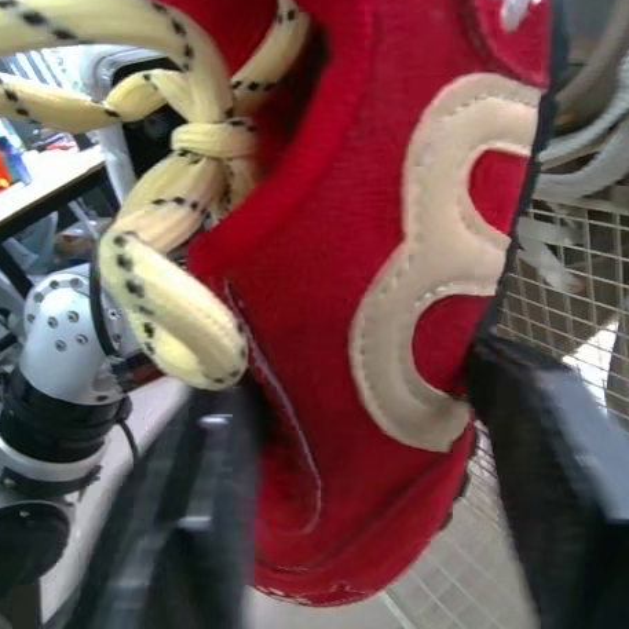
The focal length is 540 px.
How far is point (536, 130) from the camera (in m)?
0.079
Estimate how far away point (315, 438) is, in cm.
9.0
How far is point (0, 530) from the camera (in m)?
0.273
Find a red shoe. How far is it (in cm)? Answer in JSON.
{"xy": [358, 267], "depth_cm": 7.8}
